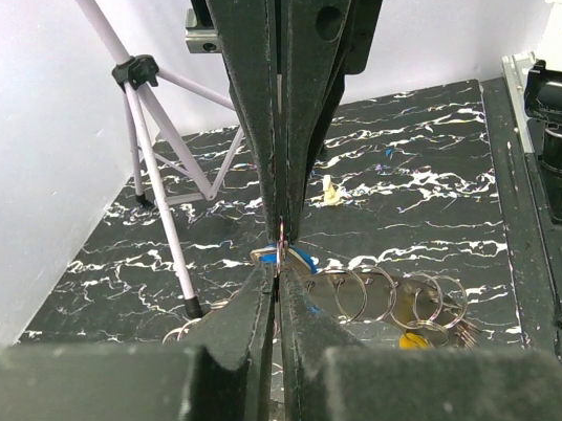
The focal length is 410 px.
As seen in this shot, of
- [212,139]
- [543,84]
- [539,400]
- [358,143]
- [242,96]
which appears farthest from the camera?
[212,139]

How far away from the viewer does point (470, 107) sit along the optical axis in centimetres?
66.0

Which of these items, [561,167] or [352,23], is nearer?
[352,23]

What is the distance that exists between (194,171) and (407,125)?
0.355 m

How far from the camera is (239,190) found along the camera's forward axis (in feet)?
2.361

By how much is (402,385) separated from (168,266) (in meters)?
0.640

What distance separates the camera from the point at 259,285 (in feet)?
0.392

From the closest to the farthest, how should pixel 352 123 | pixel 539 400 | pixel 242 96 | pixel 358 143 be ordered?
pixel 539 400 → pixel 242 96 → pixel 358 143 → pixel 352 123

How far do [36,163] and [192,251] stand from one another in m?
0.328

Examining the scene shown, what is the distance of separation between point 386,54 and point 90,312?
66.5cm

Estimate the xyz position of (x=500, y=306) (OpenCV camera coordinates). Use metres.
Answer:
(0.223, 0.097, 0.411)

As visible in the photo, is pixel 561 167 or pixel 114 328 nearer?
pixel 561 167

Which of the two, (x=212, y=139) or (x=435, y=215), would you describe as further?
(x=212, y=139)

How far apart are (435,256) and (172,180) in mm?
542

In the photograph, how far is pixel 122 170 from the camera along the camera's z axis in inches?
35.04

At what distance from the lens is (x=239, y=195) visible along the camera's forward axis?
2.326 ft

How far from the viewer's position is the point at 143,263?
0.667 meters

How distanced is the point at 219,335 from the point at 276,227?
7.4cm

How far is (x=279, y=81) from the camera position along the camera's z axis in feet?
0.429

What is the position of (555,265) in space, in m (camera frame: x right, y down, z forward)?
(0.289, 0.058, 0.427)

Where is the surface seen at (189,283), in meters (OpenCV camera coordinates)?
(-0.120, 0.095, 0.535)

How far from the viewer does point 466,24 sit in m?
0.686

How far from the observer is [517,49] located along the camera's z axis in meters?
0.707
